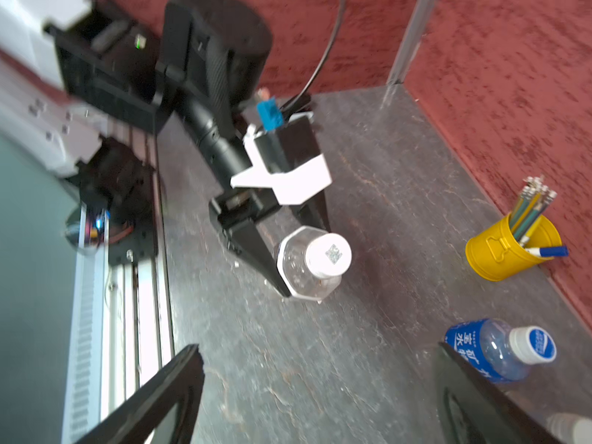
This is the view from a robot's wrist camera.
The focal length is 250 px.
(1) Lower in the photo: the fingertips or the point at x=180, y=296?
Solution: the fingertips
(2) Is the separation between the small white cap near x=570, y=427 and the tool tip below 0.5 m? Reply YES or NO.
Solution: YES
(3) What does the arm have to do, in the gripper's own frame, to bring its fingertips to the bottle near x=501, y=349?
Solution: 20.0 cm right; 14.9 cm down; 11.9 cm forward
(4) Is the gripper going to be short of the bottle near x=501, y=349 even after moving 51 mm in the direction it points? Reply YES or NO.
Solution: YES
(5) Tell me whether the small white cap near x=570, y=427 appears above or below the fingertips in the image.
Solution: below
